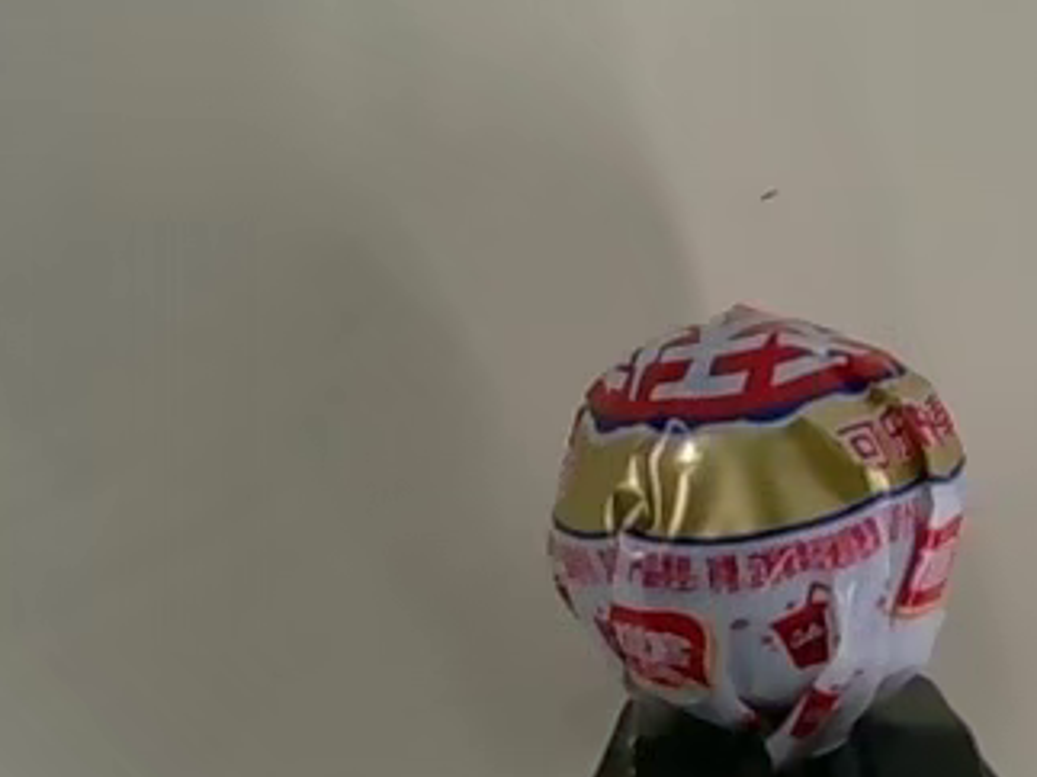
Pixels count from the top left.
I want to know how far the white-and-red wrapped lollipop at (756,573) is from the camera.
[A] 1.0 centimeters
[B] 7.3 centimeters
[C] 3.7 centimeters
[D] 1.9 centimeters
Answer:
B
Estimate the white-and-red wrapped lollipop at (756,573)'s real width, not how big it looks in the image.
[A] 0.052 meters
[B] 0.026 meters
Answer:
B
